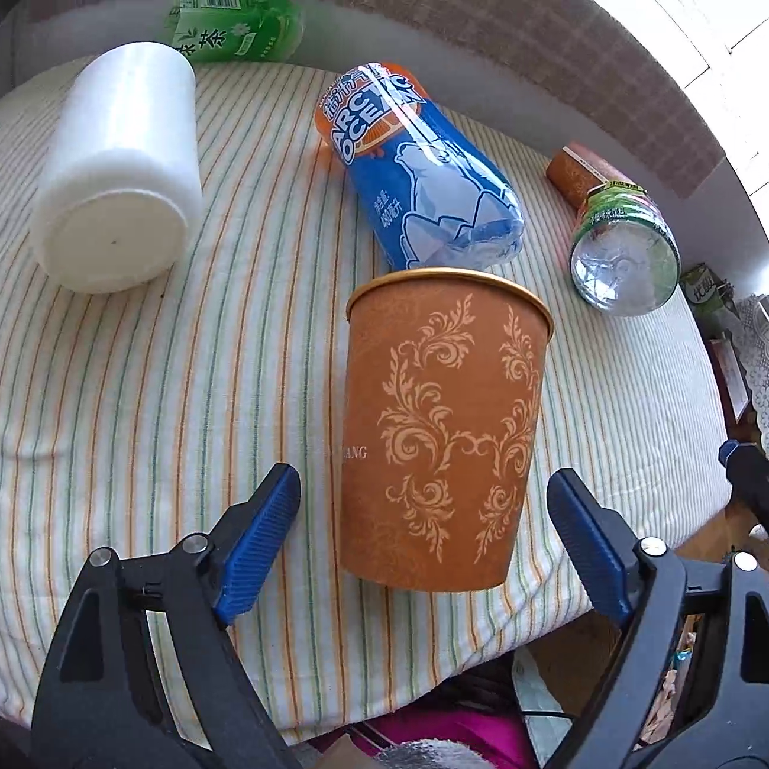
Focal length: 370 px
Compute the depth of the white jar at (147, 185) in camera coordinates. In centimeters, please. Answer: It's about 7.5 centimeters away.
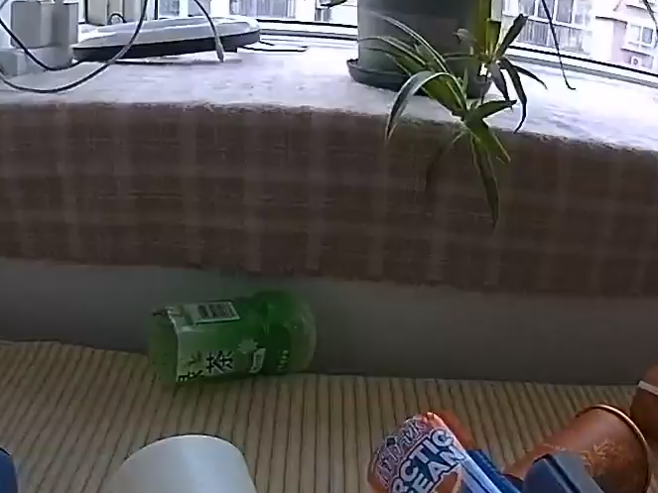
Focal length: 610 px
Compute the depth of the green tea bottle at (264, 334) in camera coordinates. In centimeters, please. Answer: It's about 44.3 centimeters away.
